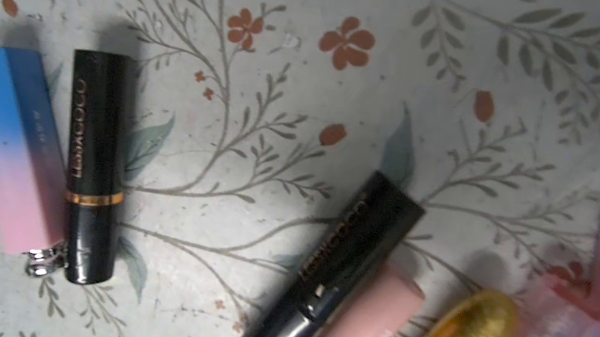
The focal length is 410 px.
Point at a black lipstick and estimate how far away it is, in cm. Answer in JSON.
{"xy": [100, 70], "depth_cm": 13.6}
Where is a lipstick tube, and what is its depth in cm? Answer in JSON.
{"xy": [381, 214], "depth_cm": 12.9}
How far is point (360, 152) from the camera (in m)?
0.144
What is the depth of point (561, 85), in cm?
13.0
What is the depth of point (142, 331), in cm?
16.7
